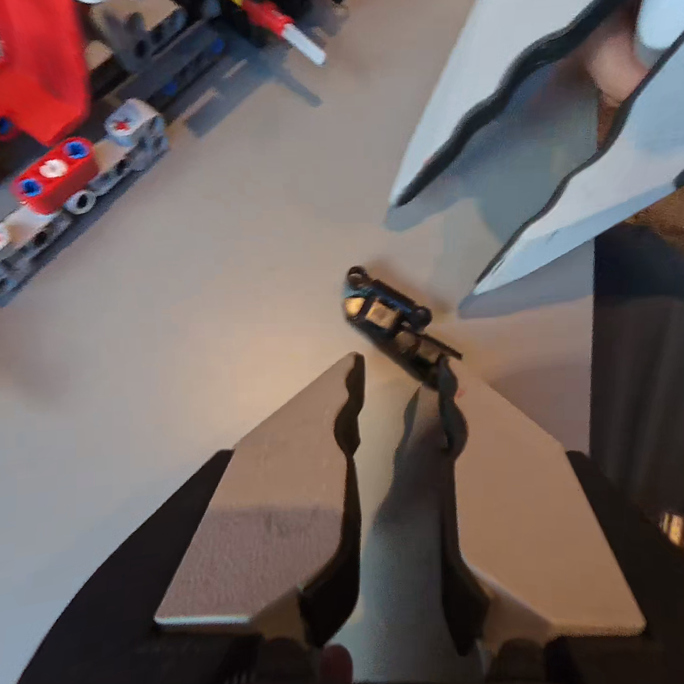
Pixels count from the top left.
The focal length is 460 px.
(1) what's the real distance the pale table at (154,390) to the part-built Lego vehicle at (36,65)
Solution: 90 mm
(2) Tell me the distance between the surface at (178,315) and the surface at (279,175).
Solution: 63 mm
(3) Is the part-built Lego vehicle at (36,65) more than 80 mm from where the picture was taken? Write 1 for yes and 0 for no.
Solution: 1
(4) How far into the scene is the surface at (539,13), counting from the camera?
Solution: 137 mm
